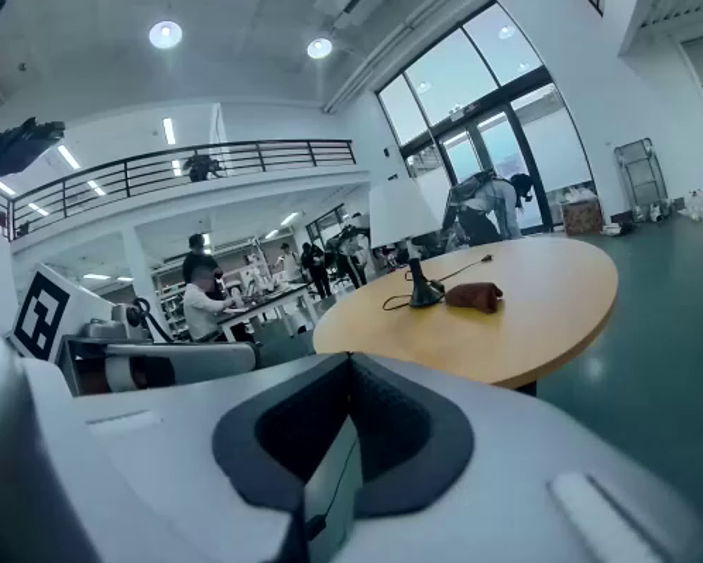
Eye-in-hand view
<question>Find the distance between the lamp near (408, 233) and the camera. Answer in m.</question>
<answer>0.482 meters.</answer>
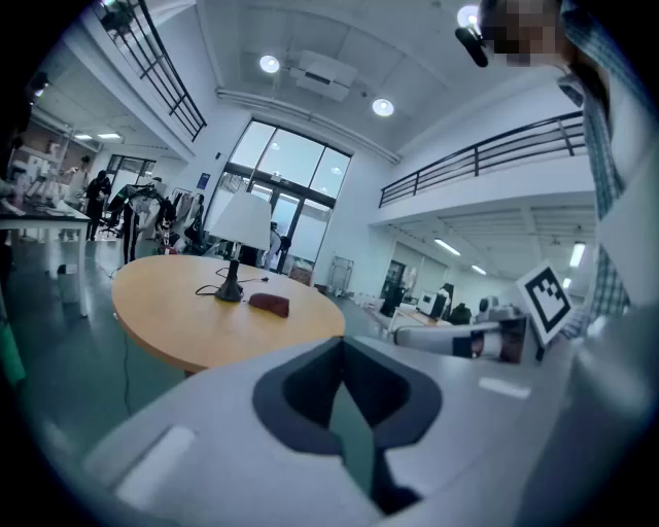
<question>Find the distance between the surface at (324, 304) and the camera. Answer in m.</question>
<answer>0.786 meters.</answer>
